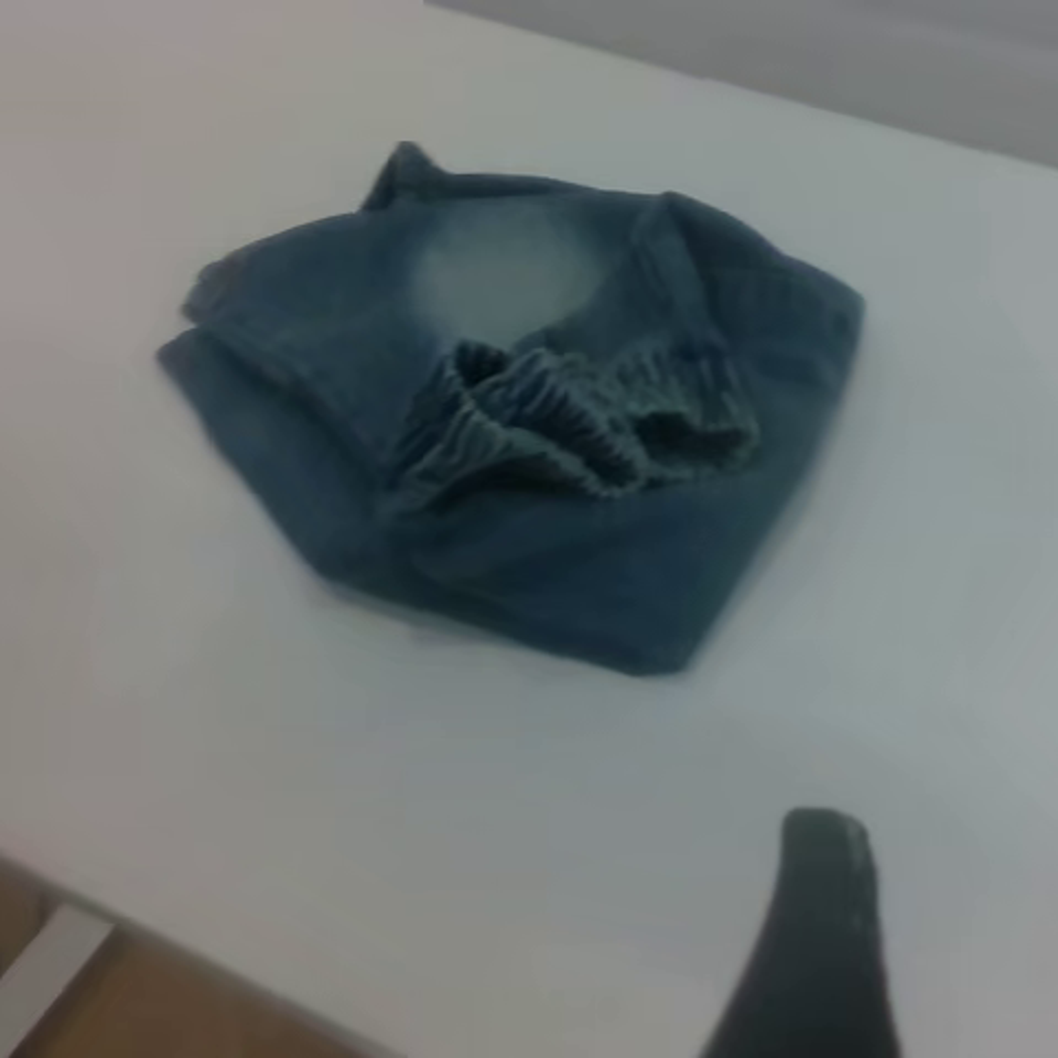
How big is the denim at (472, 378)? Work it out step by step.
Real size ≈ 30.5 cm
Edges: (192, 292), (799, 479)
Apparent size = √((799 - 192)² + (479 - 292)²) = 635 px
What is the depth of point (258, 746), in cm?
50.7
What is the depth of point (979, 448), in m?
0.616
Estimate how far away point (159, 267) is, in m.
0.677
